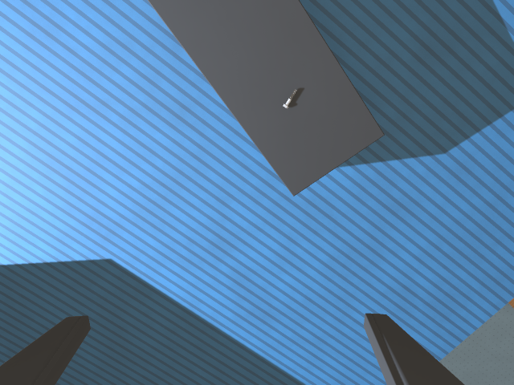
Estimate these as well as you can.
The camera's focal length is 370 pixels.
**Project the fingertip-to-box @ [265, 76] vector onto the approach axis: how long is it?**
That'd be 27.7cm.

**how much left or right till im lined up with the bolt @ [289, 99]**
Something like 3.8cm right.

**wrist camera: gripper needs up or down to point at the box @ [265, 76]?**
Up, in the camera frame.

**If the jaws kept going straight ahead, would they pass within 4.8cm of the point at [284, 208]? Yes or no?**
no

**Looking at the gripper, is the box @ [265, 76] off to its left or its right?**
Right, judging by the image.

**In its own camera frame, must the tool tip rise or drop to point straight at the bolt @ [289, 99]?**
Direction: up.

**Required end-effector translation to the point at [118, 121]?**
Go 16.4cm left, 0.4cm up and 37.0cm forward.

